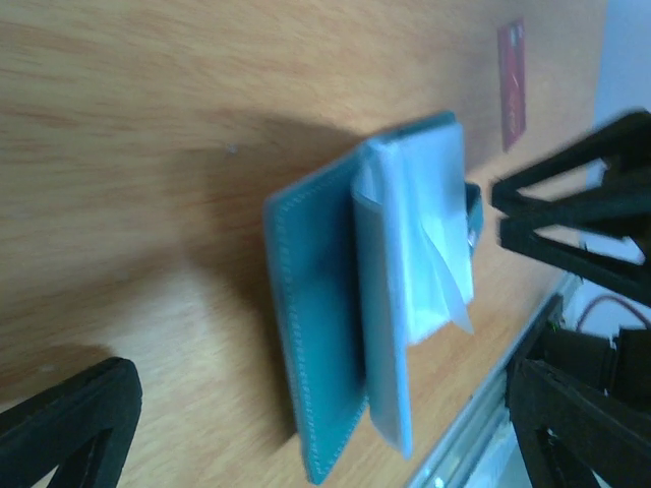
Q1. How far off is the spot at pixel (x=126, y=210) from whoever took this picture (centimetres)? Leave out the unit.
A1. 9.3

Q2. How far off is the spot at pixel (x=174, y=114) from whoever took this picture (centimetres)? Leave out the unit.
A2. 9.9

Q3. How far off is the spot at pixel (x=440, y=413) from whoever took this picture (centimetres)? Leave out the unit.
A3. 26.6

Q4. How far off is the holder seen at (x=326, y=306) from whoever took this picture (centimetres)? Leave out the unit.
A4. 12.5

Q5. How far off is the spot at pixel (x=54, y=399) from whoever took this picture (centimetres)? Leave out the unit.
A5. 7.1

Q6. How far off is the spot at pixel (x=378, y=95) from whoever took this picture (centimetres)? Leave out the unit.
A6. 16.4

